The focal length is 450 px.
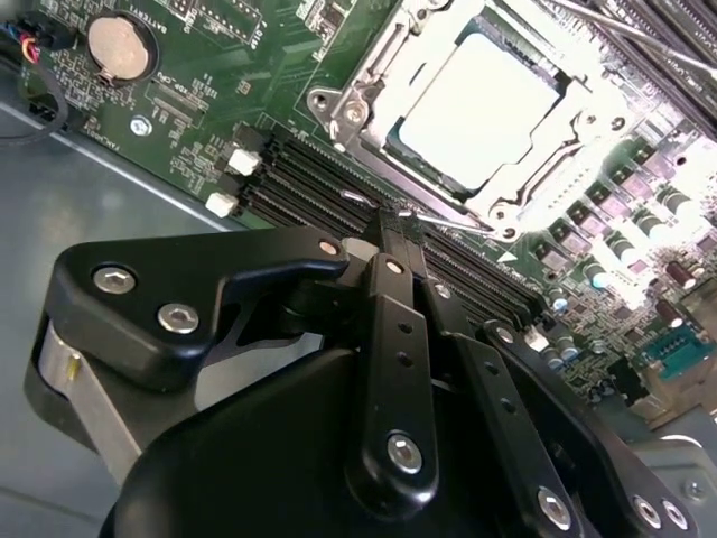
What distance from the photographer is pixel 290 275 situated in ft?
0.33

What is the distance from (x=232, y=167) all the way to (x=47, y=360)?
11.3 cm

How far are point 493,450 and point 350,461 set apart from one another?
2.5cm

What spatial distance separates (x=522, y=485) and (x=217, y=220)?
0.506 feet

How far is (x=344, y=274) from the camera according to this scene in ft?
0.38

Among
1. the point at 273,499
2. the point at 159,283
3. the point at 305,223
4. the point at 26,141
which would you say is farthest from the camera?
the point at 305,223

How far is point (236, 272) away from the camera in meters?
0.09

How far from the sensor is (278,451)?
0.06 meters

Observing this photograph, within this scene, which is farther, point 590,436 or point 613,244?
point 613,244

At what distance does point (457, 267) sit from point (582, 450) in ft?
0.37

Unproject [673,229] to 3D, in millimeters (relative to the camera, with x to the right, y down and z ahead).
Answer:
(132, -16, 183)

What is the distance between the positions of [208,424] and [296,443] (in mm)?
13

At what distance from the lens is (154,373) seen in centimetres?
6.8

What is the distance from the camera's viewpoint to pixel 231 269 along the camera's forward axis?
8.8cm

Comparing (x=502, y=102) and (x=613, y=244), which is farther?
(x=613, y=244)

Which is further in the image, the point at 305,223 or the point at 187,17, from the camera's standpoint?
the point at 305,223

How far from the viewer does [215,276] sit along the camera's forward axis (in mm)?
85

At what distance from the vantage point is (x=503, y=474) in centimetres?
6.8

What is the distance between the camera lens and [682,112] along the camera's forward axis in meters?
0.16

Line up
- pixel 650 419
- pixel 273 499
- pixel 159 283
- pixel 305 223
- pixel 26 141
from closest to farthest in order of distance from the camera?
pixel 273 499 → pixel 159 283 → pixel 26 141 → pixel 305 223 → pixel 650 419

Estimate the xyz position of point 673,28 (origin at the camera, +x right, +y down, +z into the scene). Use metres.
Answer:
(0.102, -0.077, 0.142)

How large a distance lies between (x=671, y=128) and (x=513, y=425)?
14.5 cm

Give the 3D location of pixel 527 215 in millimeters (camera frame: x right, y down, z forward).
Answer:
(70, -21, 182)
